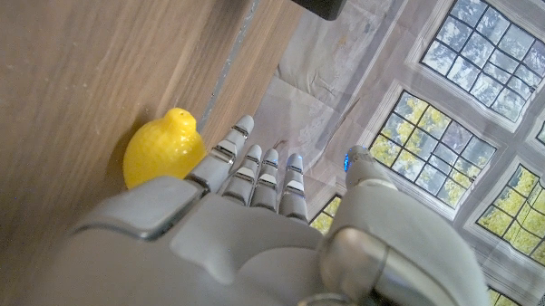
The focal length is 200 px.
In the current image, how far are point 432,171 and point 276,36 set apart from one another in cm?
45.8

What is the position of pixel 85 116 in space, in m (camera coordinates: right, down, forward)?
(-0.107, -0.019, 0.119)

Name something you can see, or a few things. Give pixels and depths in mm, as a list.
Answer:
- toy lemon [161,148]: 148 mm

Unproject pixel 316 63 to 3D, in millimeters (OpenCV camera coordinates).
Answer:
(106, -198, 493)

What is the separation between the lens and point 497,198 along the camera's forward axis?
478mm

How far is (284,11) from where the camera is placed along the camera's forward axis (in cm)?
36.6

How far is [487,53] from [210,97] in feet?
2.017

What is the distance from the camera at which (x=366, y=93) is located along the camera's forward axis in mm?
478

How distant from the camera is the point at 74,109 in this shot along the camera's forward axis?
11.2 centimetres

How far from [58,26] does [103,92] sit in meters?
0.037

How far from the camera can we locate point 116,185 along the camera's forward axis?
16.6cm

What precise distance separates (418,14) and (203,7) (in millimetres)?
519

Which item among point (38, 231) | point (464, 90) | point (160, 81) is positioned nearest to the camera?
point (38, 231)

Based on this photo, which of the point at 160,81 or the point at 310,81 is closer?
the point at 160,81

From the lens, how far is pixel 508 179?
473 mm

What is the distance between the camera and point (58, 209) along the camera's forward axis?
128 mm

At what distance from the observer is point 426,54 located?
1.517 ft

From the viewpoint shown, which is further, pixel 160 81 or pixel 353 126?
pixel 353 126
